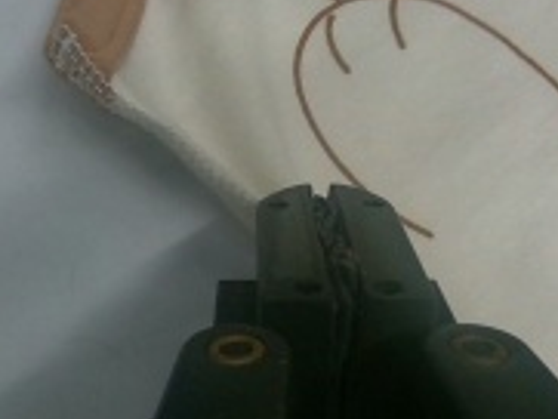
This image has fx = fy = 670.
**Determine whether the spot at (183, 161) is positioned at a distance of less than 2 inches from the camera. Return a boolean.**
False

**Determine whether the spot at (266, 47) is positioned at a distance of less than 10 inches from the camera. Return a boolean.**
True

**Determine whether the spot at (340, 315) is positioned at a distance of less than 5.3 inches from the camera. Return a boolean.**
True

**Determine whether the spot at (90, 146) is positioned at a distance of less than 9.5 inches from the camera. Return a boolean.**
True

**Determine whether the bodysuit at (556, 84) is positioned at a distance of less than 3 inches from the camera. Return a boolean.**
False

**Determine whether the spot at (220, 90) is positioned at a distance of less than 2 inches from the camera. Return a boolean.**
False

